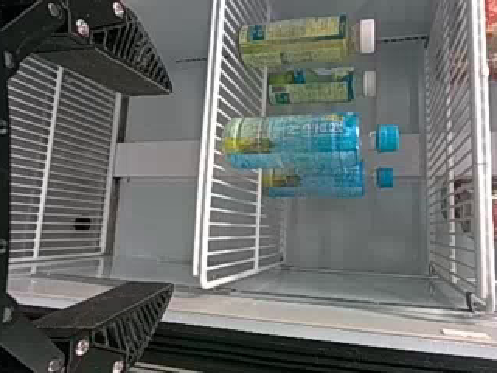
Question: Quick one: is the bottle located at (317,39) under 9 cm wide?
Answer: Yep.

Question: The bottle located at (317,39) — real length? (in cm) Roughly is fine.
Answer: 18

Question: Estimate how far from the lens the bottle located at (317,39) is. (in cm) Roughly is fine.
Answer: 42

